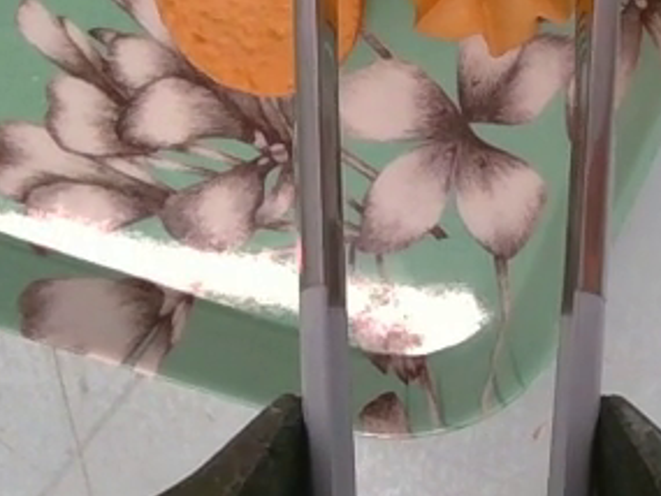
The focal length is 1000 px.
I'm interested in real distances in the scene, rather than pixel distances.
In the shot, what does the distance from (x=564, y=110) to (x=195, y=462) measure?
0.143 m

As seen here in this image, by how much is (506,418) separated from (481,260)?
4.9 centimetres

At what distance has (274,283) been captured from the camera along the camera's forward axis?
243 millimetres

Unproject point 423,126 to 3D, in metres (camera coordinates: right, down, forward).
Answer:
(0.021, -0.026, 0.216)

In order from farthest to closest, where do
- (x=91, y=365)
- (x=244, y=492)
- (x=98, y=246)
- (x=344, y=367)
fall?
(x=91, y=365) → (x=98, y=246) → (x=344, y=367) → (x=244, y=492)

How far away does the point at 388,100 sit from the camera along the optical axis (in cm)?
21.5

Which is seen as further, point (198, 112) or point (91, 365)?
point (91, 365)

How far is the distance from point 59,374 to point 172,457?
0.038m

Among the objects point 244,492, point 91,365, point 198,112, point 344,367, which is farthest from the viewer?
point 91,365

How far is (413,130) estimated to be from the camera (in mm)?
217

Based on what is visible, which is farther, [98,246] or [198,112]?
[98,246]

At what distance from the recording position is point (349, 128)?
21.9 centimetres

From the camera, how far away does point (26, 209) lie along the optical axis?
24.5 centimetres

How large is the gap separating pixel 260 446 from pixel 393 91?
0.362 feet

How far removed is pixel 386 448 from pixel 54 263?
3.80 inches

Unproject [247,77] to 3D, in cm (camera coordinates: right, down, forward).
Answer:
(-1.7, -3.5, 21.3)

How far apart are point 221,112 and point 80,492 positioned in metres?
0.131

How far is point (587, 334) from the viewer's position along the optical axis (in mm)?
128

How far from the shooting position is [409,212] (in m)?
0.227

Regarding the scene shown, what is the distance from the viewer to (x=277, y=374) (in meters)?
0.243

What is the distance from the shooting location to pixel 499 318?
0.774 ft

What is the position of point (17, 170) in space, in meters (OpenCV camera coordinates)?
(-0.071, -0.017, 0.240)
